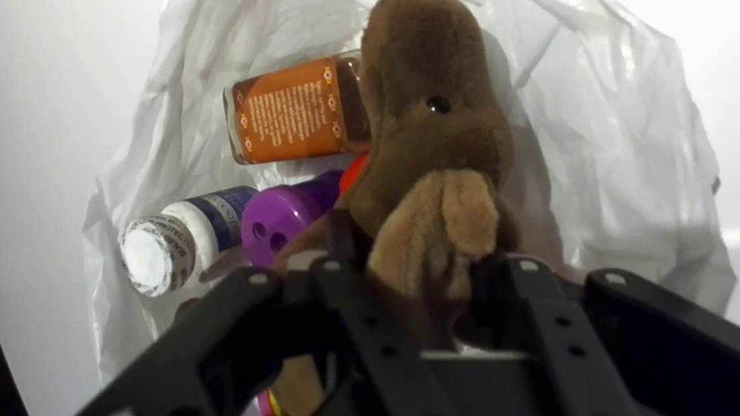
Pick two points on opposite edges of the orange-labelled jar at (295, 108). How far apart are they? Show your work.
Physical span ≈ 4.2 cm
Endpoints: (289, 67), (303, 159)
Span in the image = √((303 - 289)² + (159 - 67)²) = 93 px
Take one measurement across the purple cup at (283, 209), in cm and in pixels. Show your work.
Physical span ≈ 5.3 cm
Endpoints: (242, 247), (324, 173)
Span in the image = √((324 - 242)² + (247 - 173)²) = 110 px
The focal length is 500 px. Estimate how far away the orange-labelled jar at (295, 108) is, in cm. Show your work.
Distance = focal length · physical span / span in the image = 500 · 4.2 / 93 = 22.6 cm
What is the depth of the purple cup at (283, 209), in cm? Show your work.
Distance = focal length · physical span / span in the image = 500 · 5.3 / 110 = 24.1 cm
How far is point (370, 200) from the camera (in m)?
0.154
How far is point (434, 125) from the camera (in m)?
0.153
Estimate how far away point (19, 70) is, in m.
0.490
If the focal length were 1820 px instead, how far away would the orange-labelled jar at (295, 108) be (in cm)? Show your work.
Distance = focal length · physical span / span in the image = 1820 · 4.2 / 93 = 82.2 cm
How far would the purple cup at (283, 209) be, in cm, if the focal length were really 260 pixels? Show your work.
Distance = focal length · physical span / span in the image = 260 · 5.3 / 110 = 12.5 cm
